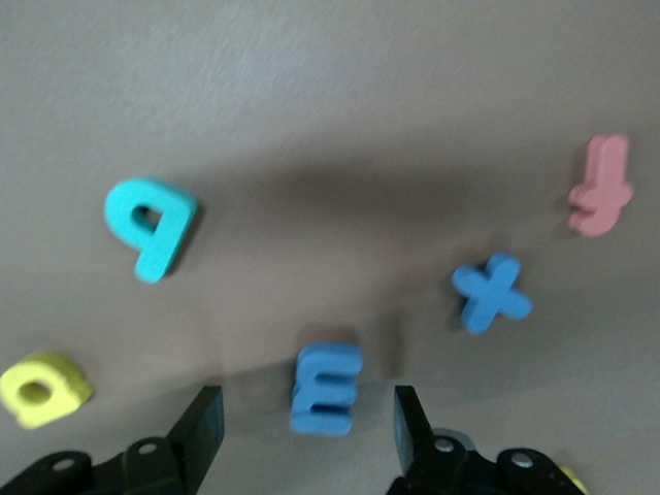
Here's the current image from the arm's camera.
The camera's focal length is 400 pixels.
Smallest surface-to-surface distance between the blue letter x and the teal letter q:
9 cm
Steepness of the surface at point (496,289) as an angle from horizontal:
2°
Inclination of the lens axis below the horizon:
74°
